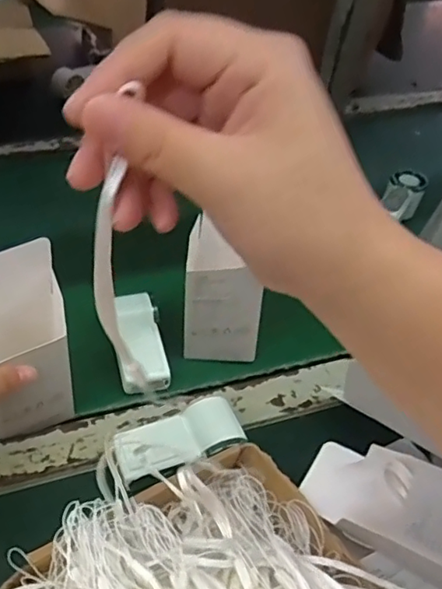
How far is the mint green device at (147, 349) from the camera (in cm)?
48.6
